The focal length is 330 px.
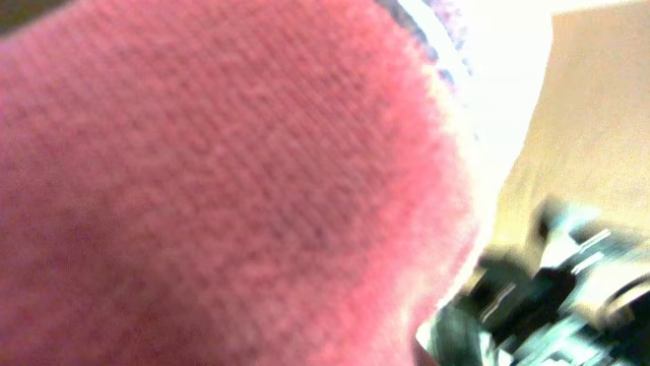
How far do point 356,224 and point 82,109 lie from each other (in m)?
0.053

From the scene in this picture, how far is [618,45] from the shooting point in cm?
58.1

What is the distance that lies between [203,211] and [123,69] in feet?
0.106

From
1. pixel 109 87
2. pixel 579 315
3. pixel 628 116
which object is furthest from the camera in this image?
pixel 628 116

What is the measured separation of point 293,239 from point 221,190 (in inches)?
0.60

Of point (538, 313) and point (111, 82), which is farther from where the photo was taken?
point (538, 313)

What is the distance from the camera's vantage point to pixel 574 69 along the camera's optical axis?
62.2 centimetres

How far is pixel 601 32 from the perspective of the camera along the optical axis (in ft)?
1.920

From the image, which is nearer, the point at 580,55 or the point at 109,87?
the point at 109,87

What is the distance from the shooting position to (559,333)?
0.260 meters

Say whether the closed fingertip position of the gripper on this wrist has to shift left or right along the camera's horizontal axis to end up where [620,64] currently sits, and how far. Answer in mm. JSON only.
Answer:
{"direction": "right", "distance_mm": 529}

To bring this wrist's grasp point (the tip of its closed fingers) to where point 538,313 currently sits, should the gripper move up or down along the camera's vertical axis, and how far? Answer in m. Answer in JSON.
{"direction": "down", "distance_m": 0.072}

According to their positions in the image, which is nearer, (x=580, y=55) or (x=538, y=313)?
(x=538, y=313)

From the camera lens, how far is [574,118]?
646 millimetres

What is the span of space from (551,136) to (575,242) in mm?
510

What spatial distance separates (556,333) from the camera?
0.854 ft

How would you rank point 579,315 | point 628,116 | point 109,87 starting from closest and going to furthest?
point 109,87 < point 579,315 < point 628,116

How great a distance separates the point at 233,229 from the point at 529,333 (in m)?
0.297

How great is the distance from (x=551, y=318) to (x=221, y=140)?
0.307m

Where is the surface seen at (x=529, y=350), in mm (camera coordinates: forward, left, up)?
(261, -162, -133)

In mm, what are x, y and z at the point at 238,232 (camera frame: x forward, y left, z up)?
(57, 15, -8)

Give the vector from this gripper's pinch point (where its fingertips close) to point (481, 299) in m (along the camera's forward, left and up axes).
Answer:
(0.186, -0.134, -0.066)

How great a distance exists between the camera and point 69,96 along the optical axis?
0.058m

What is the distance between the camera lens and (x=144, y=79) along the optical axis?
0.062 m

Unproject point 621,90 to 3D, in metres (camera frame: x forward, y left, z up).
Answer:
(0.598, -0.538, 0.169)

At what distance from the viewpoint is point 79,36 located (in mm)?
62

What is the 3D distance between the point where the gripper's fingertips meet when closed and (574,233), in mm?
260
